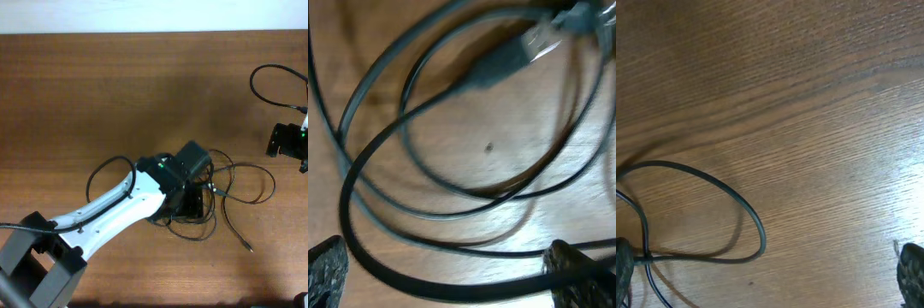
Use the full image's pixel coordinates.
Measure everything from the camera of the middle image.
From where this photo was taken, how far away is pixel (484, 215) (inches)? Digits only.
6.5
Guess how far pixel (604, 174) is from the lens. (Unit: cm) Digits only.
17.2
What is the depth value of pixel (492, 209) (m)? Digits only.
0.164
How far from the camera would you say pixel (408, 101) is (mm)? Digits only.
126
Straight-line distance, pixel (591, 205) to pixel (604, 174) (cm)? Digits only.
2.3
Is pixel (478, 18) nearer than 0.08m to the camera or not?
no
